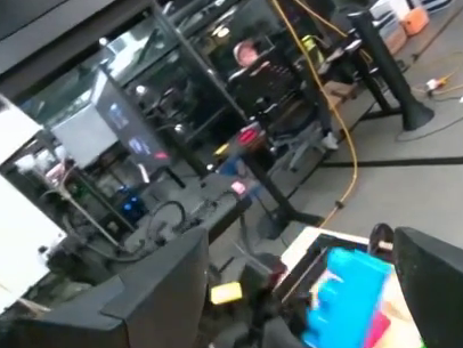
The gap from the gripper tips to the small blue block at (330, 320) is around 0.288 metres.
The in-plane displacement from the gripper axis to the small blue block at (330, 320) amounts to 0.048 metres right and 0.204 metres down.
